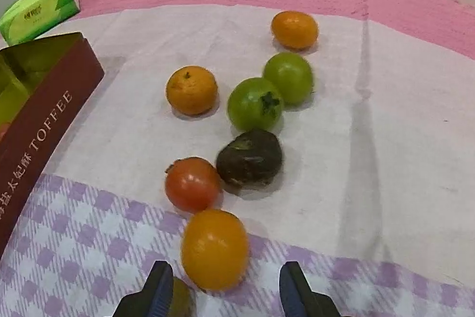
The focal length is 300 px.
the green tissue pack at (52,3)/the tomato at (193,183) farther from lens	the green tissue pack
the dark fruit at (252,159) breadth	0.036 m
